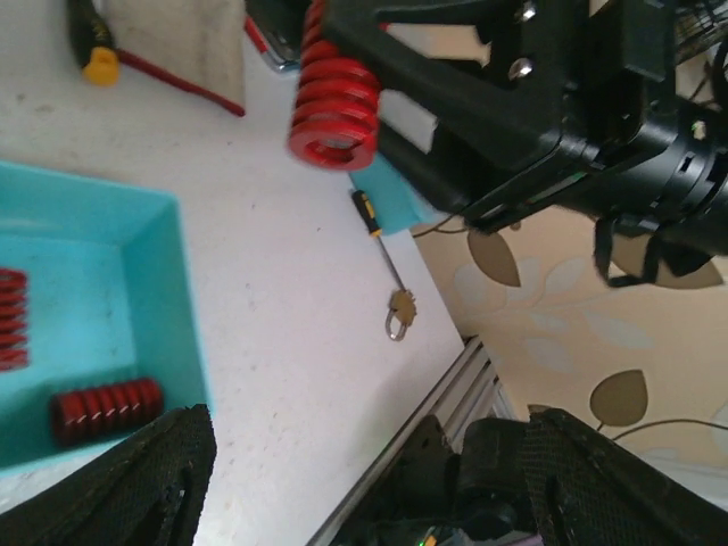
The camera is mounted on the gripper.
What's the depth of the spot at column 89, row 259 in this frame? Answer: About 29.4 cm
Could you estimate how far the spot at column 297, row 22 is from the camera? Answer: About 59.2 cm
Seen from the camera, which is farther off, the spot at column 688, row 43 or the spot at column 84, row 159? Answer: The spot at column 688, row 43
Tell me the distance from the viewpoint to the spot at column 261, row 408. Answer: About 36.0 cm
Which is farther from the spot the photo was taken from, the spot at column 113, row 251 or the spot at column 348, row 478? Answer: The spot at column 348, row 478
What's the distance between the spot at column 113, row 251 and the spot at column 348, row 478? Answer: About 27.7 cm
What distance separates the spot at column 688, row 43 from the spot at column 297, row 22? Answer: About 45.6 cm
